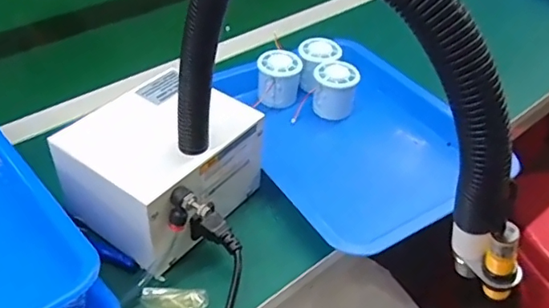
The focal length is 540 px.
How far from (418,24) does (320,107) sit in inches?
16.04

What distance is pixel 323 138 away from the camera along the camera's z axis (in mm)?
687

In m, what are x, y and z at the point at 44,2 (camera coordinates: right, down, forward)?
(-0.529, -0.350, 1.239)

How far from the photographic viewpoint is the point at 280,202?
58.4cm

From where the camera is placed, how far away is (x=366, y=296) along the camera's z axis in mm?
682

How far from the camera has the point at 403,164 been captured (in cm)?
68.7

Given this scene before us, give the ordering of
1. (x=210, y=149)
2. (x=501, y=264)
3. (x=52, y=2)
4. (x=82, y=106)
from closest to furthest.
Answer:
(x=501, y=264), (x=210, y=149), (x=82, y=106), (x=52, y=2)

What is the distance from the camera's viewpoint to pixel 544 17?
1.128m

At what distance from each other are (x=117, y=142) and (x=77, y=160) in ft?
0.130

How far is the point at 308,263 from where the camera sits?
55.7 cm

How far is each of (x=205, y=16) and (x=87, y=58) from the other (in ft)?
2.769

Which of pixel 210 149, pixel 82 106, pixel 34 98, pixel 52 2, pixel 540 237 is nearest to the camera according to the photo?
pixel 210 149

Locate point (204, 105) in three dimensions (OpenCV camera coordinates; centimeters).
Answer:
(-5.9, -4.1, 45.1)

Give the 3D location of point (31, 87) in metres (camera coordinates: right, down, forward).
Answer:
(-0.509, -0.140, 1.128)

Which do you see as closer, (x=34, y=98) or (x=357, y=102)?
(x=357, y=102)

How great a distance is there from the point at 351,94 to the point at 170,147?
10.79 inches

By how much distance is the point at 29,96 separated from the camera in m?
1.129

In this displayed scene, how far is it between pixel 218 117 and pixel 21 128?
257 millimetres

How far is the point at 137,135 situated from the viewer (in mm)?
495

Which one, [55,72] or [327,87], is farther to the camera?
[55,72]

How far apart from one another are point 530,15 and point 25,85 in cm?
108.0

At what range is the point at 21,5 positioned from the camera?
4.016ft

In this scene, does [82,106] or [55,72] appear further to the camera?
[55,72]
